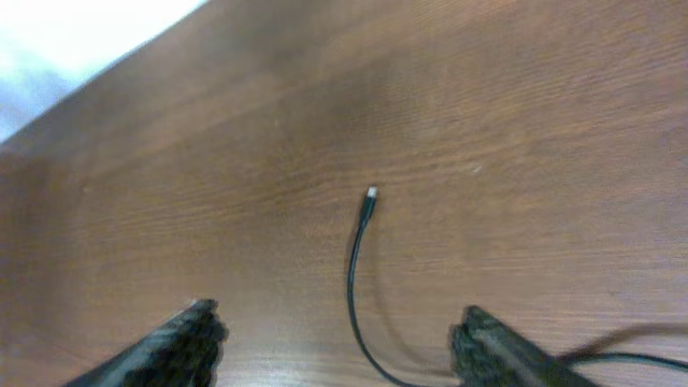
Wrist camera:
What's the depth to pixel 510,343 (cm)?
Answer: 6.9 cm
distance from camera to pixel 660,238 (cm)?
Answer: 18.8 cm
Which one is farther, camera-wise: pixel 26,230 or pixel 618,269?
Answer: pixel 26,230
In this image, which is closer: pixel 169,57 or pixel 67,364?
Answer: pixel 169,57
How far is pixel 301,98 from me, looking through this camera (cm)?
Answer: 32.1 cm
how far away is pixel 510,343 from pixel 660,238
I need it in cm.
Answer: 18.4 cm
